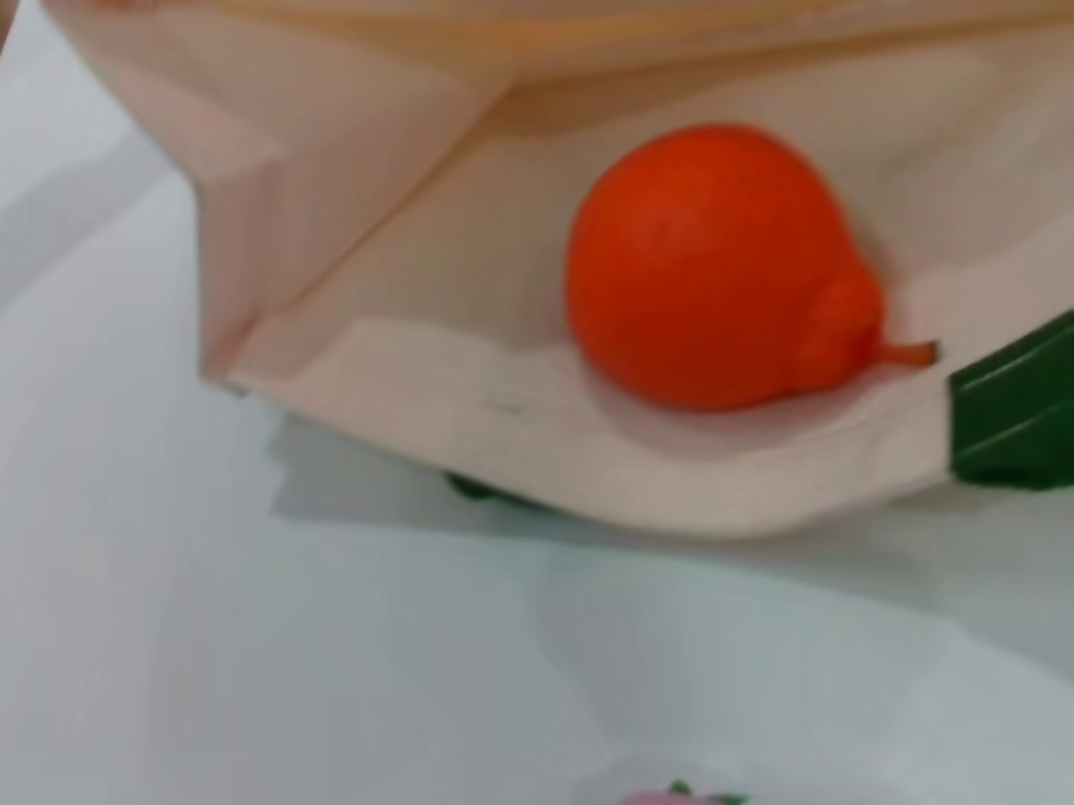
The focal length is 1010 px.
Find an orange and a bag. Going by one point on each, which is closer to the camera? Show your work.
Orange: at (720, 270), depth ≈ 26.4 cm
Bag: at (338, 151), depth ≈ 32.5 cm
Comparison: 26.4 < 32.5
Closer to the camera: orange
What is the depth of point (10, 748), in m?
0.273
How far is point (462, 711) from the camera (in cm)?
25.6
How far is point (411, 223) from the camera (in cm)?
37.3
